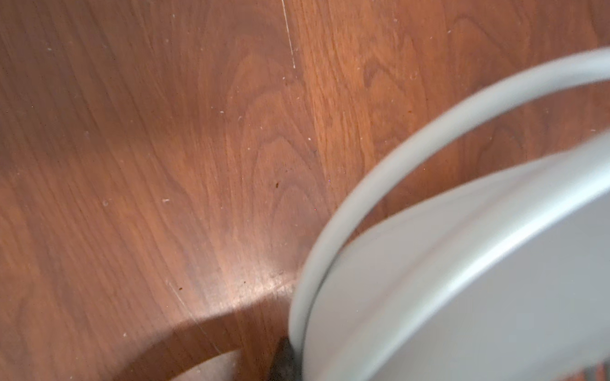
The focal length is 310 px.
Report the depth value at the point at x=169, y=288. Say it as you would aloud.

Sixteen centimetres.

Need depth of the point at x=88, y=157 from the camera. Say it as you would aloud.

Fourteen centimetres.

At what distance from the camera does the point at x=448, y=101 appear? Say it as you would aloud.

Nineteen centimetres.

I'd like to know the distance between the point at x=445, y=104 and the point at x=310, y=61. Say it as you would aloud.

Nine centimetres.

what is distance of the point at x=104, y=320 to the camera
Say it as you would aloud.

Sixteen centimetres.

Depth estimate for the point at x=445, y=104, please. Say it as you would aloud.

Nineteen centimetres.

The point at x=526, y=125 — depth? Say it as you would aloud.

Twenty-one centimetres.

